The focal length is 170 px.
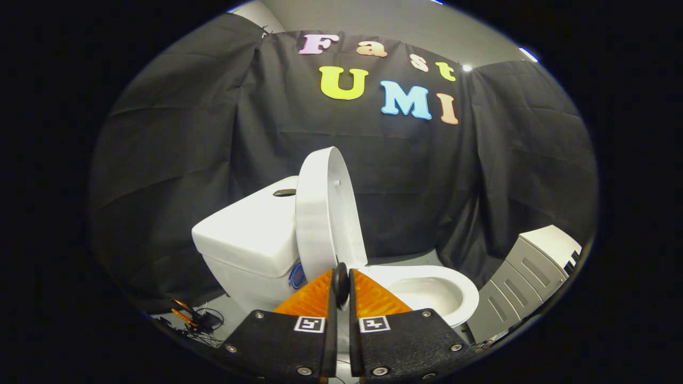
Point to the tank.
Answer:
(248, 232)

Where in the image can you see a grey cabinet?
(528, 272)

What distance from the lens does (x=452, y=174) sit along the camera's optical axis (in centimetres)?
111.1

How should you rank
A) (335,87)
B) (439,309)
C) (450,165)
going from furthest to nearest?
1. (450,165)
2. (335,87)
3. (439,309)

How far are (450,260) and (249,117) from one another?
1.925 metres

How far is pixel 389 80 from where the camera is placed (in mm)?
910

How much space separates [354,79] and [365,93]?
0.484ft

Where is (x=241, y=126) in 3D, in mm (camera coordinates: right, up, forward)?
(-623, 465, 807)

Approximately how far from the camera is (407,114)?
98.6 cm

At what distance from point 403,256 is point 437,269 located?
89.1 cm

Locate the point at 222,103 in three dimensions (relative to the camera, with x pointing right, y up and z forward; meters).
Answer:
(-0.720, 0.605, 0.647)

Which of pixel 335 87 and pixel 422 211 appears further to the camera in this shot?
pixel 422 211

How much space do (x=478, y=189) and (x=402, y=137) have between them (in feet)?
2.476

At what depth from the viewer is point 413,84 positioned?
0.931 meters

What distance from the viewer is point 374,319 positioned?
0.214ft

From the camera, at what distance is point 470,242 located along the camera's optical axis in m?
1.032

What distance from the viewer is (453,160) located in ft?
3.558

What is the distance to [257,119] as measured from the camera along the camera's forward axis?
842mm

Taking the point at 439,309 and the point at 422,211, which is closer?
the point at 439,309
